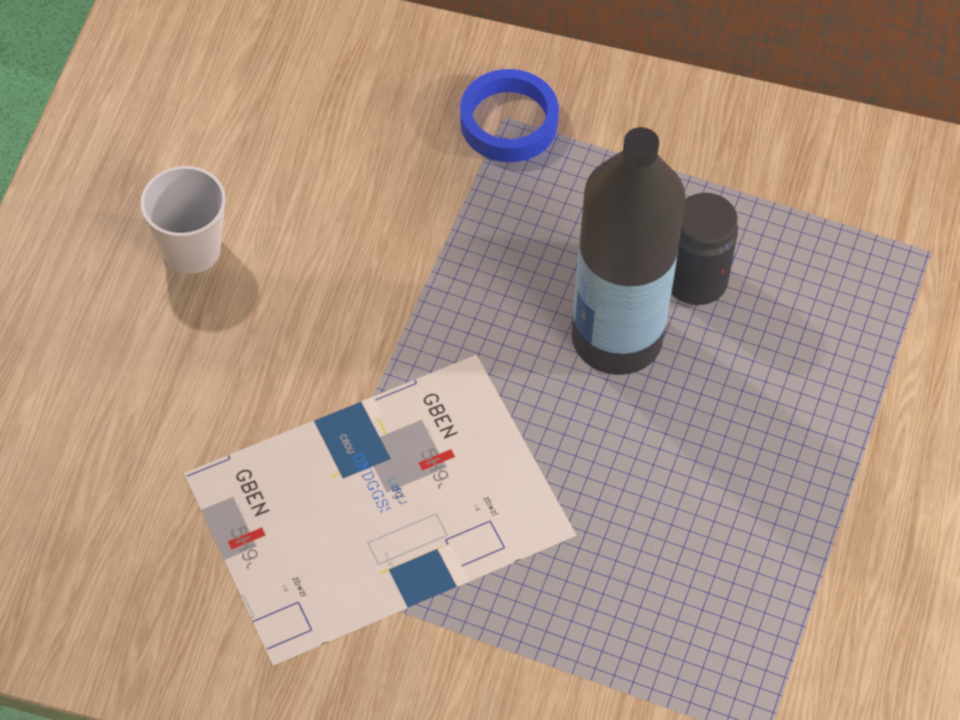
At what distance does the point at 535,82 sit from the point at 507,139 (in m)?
0.077

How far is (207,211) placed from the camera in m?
2.187

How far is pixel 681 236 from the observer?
82.46 inches

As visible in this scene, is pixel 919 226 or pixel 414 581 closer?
pixel 414 581

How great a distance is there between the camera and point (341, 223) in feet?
7.281

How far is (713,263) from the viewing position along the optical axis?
2.108m

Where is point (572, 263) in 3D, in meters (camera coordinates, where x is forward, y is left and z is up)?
(2.198, -0.090, 0.094)

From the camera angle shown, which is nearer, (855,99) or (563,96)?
(563,96)

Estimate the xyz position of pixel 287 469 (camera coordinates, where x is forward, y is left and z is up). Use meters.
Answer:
(2.079, 0.177, -0.100)

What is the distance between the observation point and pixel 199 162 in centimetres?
225.4

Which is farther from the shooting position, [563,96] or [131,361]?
[563,96]

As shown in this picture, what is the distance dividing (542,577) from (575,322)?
0.248m

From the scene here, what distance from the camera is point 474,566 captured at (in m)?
2.032

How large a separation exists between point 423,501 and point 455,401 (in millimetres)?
109

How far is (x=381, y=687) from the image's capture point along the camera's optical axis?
6.469 feet

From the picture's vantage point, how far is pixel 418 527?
6.728ft

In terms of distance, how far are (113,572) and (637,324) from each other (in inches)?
20.53

